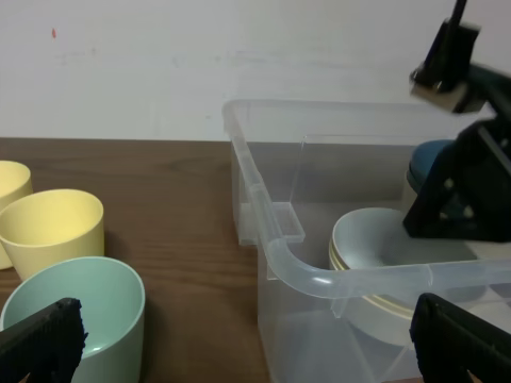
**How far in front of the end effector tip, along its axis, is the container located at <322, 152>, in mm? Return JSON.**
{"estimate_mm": 325}

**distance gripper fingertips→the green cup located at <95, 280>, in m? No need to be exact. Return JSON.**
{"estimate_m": 0.17}

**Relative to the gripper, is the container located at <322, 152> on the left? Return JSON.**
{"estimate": false}

